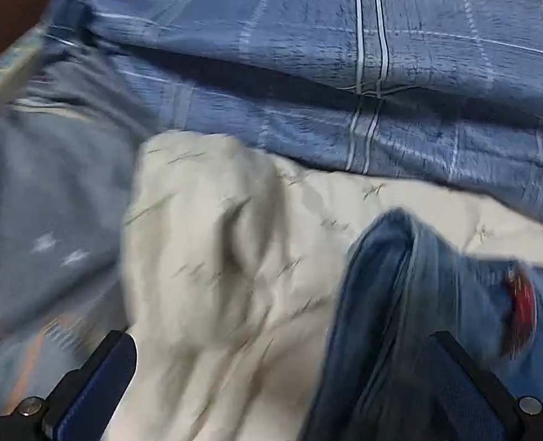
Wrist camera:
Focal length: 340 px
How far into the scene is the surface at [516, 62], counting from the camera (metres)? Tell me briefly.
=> About 0.181 m.
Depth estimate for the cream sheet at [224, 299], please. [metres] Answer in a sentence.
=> The camera is 0.192 m from the cream sheet at [224, 299].
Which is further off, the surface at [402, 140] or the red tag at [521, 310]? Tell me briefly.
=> The surface at [402, 140].
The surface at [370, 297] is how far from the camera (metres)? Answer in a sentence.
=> I'd say 0.210 m.
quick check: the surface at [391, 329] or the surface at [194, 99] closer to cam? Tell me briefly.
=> Looks like the surface at [391, 329].
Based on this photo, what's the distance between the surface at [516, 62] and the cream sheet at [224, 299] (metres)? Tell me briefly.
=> About 0.265 m.
